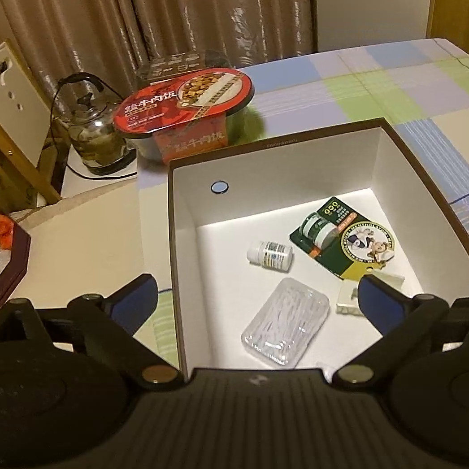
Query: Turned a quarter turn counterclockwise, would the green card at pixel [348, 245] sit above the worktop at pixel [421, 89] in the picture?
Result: no
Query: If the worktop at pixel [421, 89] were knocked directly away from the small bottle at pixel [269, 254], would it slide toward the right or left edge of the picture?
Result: right
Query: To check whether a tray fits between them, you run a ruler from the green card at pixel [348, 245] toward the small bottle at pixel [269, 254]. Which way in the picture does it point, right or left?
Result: left
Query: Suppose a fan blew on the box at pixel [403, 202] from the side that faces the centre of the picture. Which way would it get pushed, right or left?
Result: right
